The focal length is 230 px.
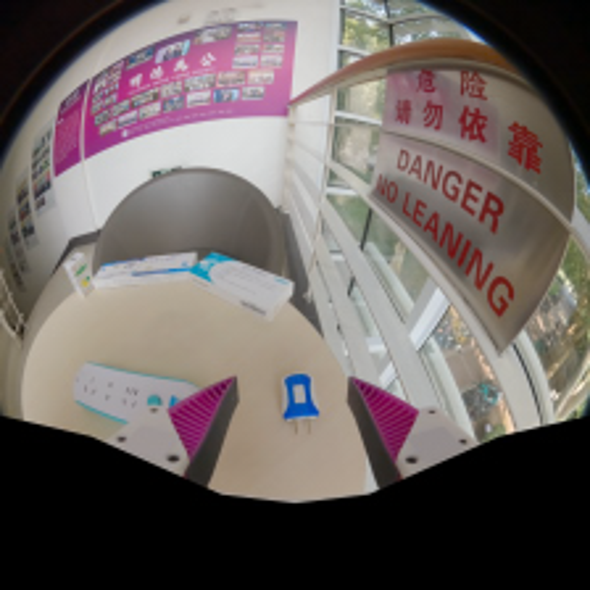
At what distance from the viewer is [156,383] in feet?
0.627

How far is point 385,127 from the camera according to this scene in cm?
31.9

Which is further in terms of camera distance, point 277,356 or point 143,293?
point 143,293

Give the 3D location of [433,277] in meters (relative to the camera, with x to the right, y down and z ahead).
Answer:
(0.177, -0.021, 0.257)

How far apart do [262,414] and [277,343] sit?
3.64 inches

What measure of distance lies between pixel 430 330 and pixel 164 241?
173.7 centimetres

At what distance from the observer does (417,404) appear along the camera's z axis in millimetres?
288

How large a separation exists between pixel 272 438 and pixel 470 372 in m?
1.576

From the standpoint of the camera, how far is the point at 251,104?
4.567ft

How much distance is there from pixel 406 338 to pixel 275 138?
195.0 centimetres

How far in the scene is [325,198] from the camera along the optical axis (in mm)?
849

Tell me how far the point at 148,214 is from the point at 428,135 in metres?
1.008

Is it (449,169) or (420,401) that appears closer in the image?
(449,169)

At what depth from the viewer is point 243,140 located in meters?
1.636

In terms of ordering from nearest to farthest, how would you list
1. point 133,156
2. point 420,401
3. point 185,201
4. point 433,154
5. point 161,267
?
point 433,154 → point 420,401 → point 161,267 → point 185,201 → point 133,156

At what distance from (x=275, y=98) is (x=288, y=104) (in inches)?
4.95

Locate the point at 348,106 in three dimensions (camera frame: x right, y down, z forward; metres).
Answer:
(0.515, -1.803, 1.606)

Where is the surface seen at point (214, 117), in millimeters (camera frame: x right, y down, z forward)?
(-685, -1503, 1421)

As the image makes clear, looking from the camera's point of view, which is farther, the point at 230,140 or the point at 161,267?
the point at 230,140

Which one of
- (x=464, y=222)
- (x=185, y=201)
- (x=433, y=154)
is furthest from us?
(x=185, y=201)

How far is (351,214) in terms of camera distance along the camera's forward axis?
2.434m

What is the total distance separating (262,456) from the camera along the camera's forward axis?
0.575 feet

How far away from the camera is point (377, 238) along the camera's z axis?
7.682 feet
